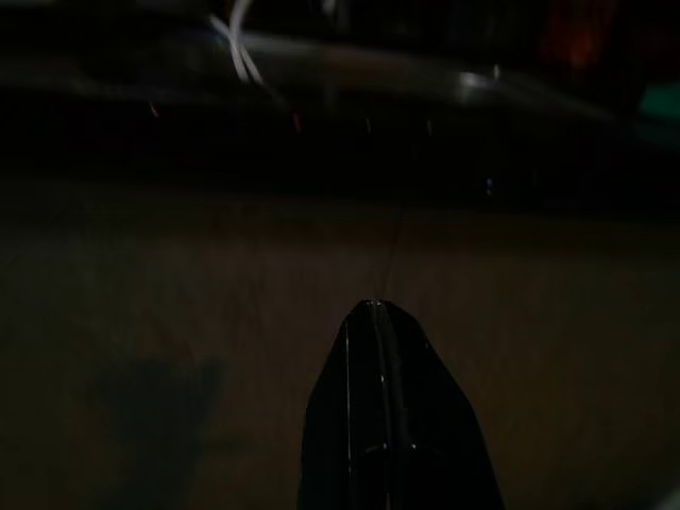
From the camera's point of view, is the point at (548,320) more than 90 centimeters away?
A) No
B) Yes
A)
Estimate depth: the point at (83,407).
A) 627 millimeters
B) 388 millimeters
B)
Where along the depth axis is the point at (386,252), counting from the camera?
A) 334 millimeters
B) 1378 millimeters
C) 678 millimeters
A)
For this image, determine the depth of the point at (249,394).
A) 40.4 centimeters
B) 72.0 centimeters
A)
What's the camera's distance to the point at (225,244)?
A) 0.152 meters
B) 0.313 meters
B)
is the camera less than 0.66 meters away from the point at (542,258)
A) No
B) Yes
B)
